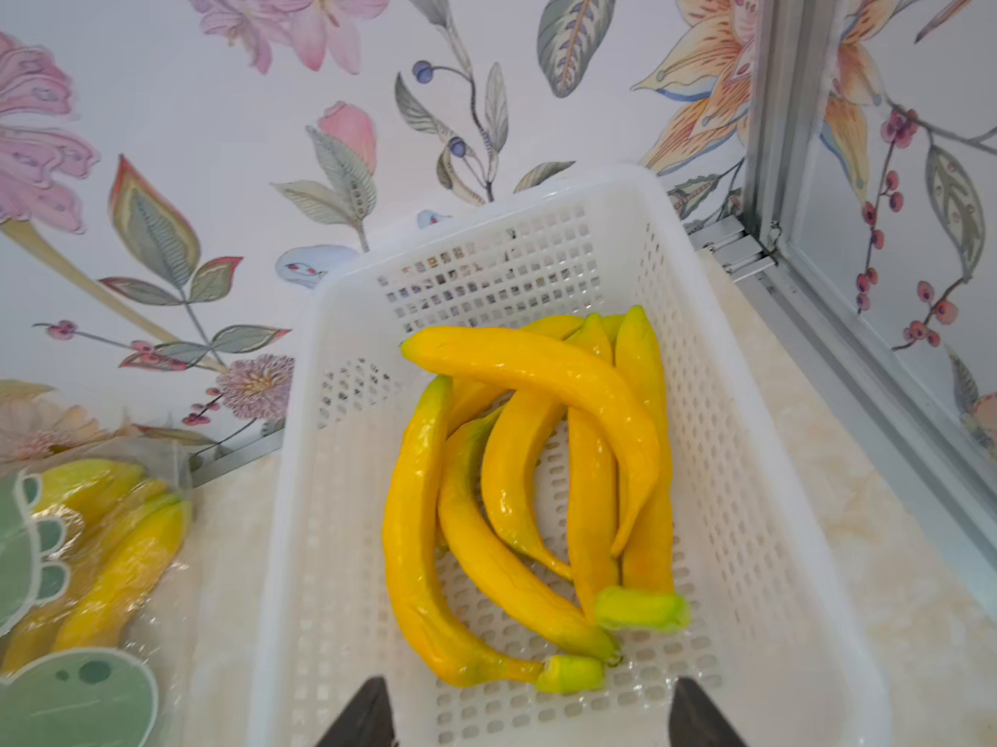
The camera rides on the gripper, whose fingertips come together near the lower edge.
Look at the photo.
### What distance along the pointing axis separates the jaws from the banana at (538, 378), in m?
The banana at (538, 378) is 0.224 m ahead.

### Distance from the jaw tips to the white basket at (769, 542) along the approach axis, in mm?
Around 119 mm forward.

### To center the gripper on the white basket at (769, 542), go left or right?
Confirmed: right.

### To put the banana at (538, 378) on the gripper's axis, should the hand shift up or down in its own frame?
It's down in the gripper's frame.

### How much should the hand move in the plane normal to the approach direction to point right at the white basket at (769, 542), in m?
Go 0.102 m right and 0.055 m down.

